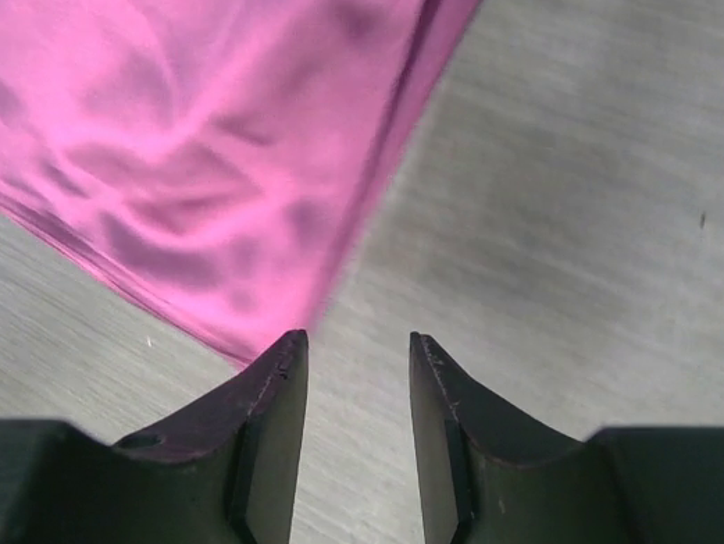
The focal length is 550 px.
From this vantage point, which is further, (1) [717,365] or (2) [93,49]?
(2) [93,49]

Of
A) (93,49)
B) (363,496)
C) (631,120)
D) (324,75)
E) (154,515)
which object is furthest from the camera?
(363,496)

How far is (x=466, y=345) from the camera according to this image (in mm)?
176

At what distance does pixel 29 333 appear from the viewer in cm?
26.6

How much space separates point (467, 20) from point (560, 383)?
0.11 metres

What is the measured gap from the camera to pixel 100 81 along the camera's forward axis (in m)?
0.19

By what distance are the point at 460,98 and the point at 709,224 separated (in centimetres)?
7.3

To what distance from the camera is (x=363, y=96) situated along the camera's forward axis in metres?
0.16

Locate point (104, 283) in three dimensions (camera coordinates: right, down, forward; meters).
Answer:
(-0.108, 0.005, 0.229)

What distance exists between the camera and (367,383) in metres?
0.20

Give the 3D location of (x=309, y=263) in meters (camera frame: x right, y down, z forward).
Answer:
(-0.018, -0.003, 0.187)

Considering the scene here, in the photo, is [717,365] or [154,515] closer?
[154,515]

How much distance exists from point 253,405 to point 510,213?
0.320ft

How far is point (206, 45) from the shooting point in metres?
0.17

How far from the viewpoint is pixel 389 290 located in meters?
0.18

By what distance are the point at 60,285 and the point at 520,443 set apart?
233mm

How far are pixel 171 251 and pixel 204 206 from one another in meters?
0.03

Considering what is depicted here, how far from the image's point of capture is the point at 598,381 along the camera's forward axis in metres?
0.16

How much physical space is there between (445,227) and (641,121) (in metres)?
0.06

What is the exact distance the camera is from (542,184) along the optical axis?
151 mm

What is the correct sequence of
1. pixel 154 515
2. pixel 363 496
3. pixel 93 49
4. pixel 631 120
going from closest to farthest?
pixel 154 515
pixel 631 120
pixel 93 49
pixel 363 496

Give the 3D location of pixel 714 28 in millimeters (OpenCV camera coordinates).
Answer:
(82, -56, 125)
